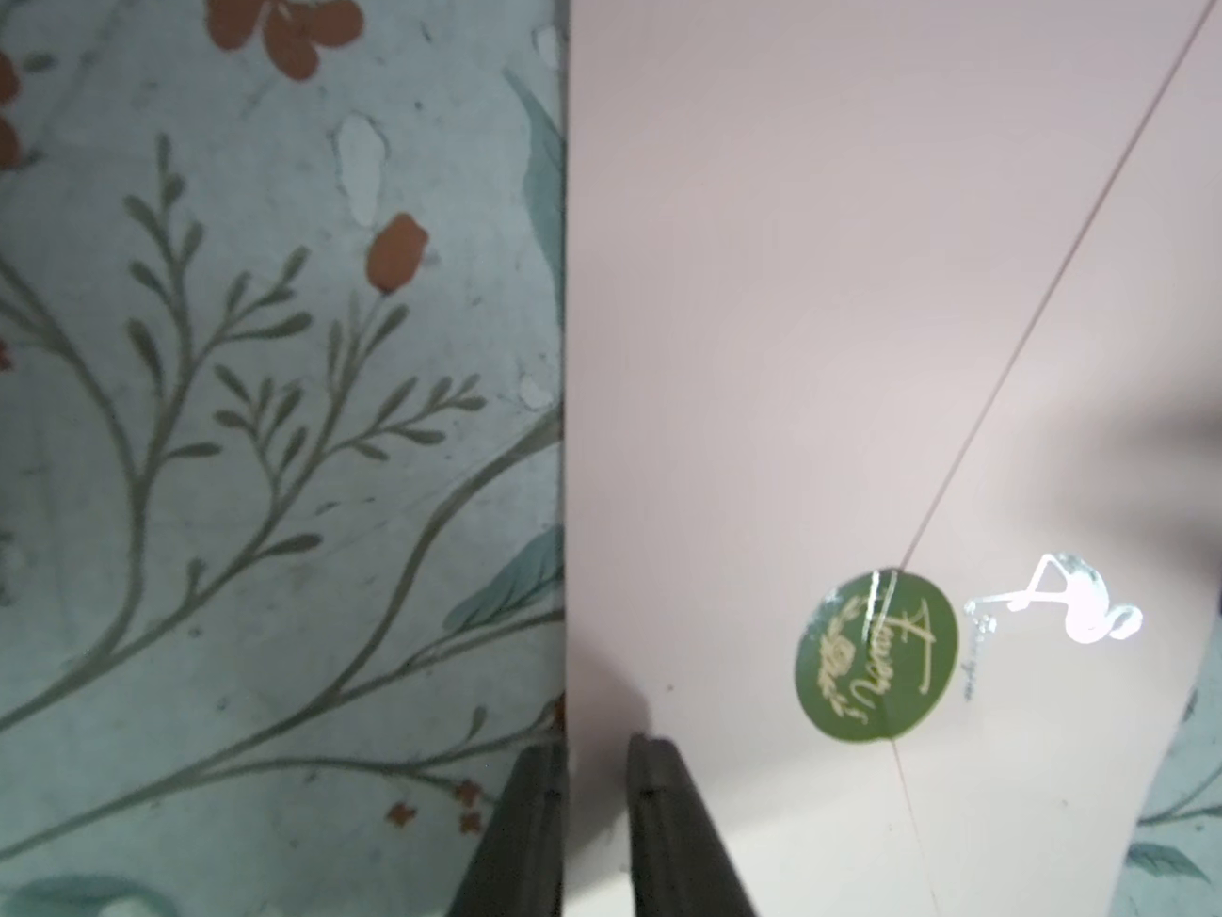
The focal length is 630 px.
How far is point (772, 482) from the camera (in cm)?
9.0
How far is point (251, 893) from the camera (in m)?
0.084
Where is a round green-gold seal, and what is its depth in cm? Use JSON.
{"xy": [875, 656], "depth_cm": 9.9}
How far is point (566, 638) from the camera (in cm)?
8.8
